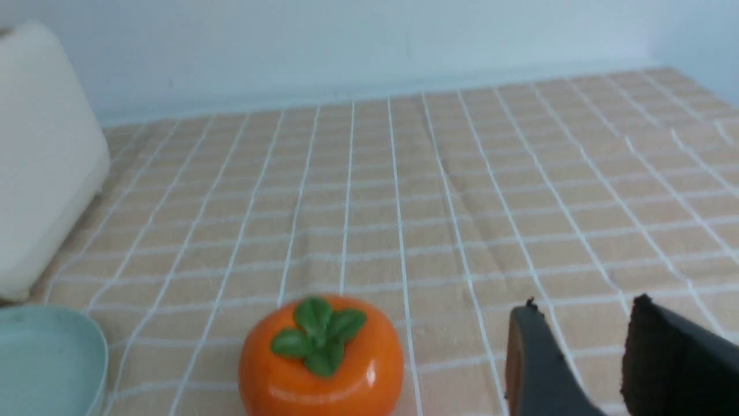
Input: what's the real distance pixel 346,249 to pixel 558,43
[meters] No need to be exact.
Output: Roughly 0.50m.
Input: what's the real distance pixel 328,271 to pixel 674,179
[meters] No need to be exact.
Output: Roughly 0.32m.
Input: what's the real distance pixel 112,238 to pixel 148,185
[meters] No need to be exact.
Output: Roughly 0.10m.
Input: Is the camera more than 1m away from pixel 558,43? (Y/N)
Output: N.
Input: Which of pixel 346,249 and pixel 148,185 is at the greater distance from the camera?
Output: Pixel 148,185.
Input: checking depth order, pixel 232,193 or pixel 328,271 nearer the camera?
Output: Pixel 328,271.
